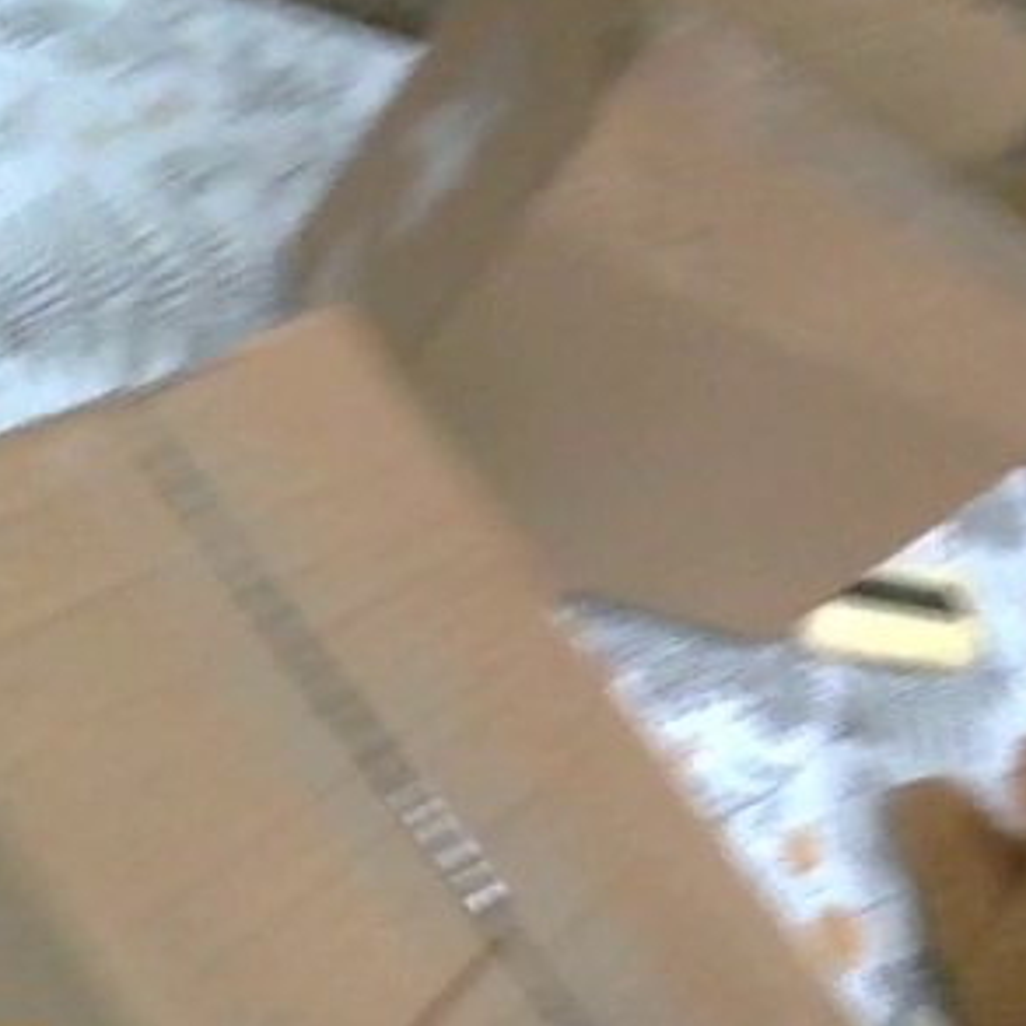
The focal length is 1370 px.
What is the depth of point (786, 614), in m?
0.584
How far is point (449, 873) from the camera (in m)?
0.272
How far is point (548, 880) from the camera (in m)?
0.287
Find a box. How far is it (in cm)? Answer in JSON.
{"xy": [684, 229], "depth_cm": 38.8}
